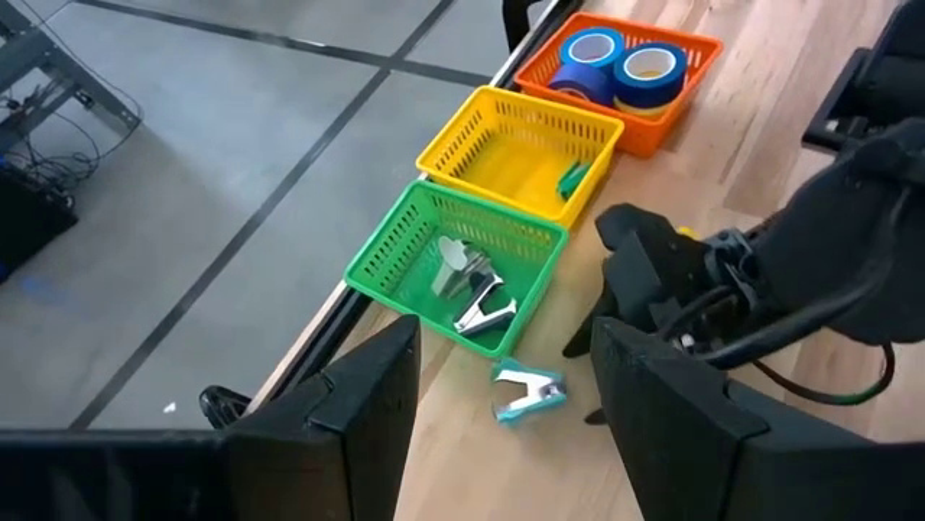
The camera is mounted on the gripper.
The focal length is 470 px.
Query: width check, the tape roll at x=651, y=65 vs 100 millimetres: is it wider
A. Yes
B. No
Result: B
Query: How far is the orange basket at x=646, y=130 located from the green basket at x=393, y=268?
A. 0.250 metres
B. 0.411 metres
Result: A
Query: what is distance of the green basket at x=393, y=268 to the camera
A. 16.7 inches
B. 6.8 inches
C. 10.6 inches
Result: A
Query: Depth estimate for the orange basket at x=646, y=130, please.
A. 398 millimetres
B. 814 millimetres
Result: A
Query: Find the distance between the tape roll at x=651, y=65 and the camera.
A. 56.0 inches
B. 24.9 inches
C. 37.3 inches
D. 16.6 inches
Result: D
